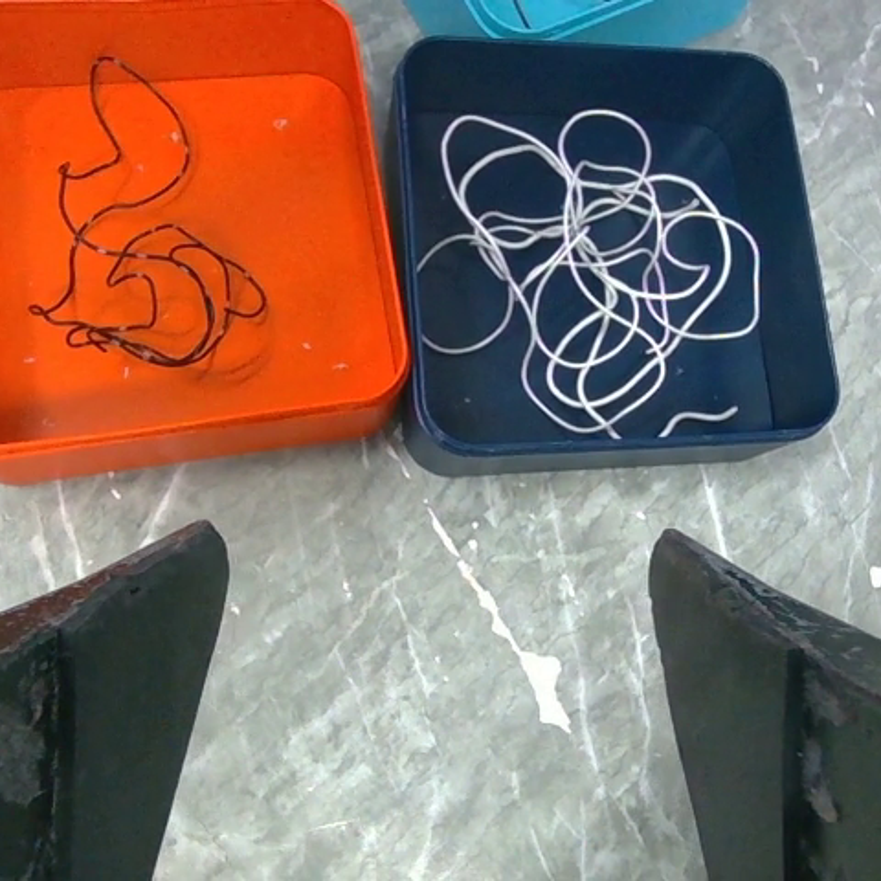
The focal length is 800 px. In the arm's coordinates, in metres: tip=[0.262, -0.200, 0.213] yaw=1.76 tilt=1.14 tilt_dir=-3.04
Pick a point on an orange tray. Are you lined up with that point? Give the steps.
Orange tray: pixel (24, 408)
Spot straight below the gripper: (371, 597)
Error right in the picture ~ -0.149 m
Error up in the picture ~ 0.074 m
Picture right, in the arm's axes = (cos(yaw), sin(yaw)) = (cos(1.76), sin(1.76)) = (-0.188, 0.982)
Picture up, in the arm's axes = (-sin(yaw), cos(yaw)) = (-0.982, -0.188)
Move = error right * picture right + error up * picture up = -0.149 * (-0.188, 0.982) + 0.074 * (-0.982, -0.188) = (-0.045, -0.160) m
Goal = tip + move = (0.262, -0.200) + (-0.045, -0.160) = (0.217, -0.360) m
Length of the move = sqrt((-0.045)**2 + (-0.160)**2) = 0.166 m
Lined up (within 0.02 m)? 0.166 >= 0.02, so no
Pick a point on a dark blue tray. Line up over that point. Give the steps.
Dark blue tray: pixel (705, 100)
Spot straight below the gripper: (371, 597)
Error right in the picture ~ 0.151 m
Error up in the picture ~ 0.241 m
Picture right, in the arm's axes = (cos(yaw), sin(yaw)) = (cos(1.76), sin(1.76)) = (-0.188, 0.982)
Picture up, in the arm's axes = (-sin(yaw), cos(yaw)) = (-0.982, -0.188)
Move = error right * picture right + error up * picture up = 0.151 * (-0.188, 0.982) + 0.241 * (-0.982, -0.188) = (-0.265, 0.103) m
Goal = tip + move = (0.262, -0.200) + (-0.265, 0.103) = (-0.003, -0.097) m
Length of the move = sqrt((-0.265)**2 + 0.103**2) = 0.284 m
Lined up to begin with (within 0.02 m)? 0.284 >= 0.02, so no
